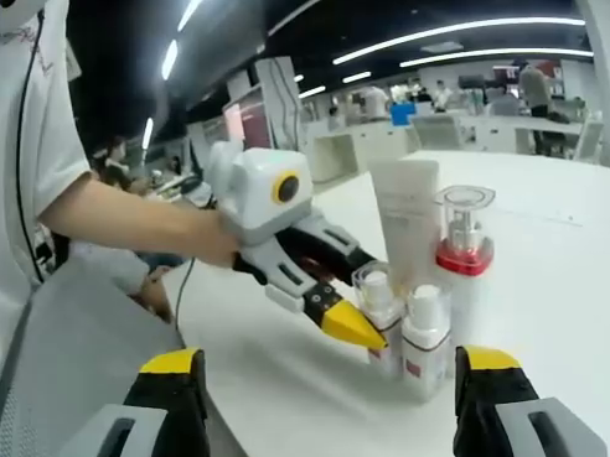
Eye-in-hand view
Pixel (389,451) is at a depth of 14.4 cm.
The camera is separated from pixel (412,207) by 17.7 cm.
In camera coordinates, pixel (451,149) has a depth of 172.8 cm.
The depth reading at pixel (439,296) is 14.2 cm.
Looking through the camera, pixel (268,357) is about 28.5 cm away.
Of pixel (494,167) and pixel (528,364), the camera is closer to pixel (528,364).
